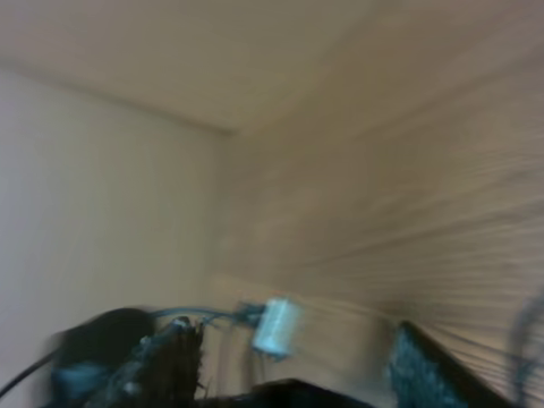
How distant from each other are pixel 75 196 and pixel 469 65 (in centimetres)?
85.5

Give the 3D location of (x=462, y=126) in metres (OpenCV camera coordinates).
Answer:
(0.163, -0.066, 0.299)

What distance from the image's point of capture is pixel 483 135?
280 mm

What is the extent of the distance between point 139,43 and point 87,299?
1.883 ft

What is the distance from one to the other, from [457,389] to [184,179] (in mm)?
968

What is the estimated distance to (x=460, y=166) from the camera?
0.294 meters

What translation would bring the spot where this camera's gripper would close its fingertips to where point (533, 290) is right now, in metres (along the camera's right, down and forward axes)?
(0.164, 0.023, 0.132)

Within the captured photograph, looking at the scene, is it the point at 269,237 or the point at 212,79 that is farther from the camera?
the point at 212,79

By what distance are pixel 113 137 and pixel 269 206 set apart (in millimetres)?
499

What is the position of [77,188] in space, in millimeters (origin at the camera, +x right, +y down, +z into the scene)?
(-446, -36, 885)

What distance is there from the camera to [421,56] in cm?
35.9

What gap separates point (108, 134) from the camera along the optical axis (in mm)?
921

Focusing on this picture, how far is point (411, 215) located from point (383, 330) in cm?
11.3

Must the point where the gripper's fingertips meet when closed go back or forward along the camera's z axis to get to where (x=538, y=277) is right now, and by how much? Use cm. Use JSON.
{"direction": "forward", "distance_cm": 13.0}

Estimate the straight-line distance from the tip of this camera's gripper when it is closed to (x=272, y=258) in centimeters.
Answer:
50.9

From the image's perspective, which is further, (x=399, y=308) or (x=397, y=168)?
(x=397, y=168)

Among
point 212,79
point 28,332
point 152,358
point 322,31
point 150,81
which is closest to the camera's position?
point 152,358

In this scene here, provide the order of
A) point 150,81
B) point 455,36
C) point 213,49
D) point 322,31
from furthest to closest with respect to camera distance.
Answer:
point 150,81
point 213,49
point 322,31
point 455,36

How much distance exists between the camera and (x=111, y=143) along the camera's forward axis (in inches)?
36.29

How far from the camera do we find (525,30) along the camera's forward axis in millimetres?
260

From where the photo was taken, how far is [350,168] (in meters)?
0.439

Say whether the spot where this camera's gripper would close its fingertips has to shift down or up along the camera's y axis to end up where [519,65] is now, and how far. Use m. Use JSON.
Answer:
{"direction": "up", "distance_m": 0.139}

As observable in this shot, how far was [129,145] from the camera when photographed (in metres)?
0.939

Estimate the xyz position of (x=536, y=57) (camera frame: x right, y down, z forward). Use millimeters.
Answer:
(192, -106, 249)

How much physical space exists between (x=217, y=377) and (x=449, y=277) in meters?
0.594

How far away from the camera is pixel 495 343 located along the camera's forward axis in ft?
0.799

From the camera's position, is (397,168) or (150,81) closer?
(397,168)
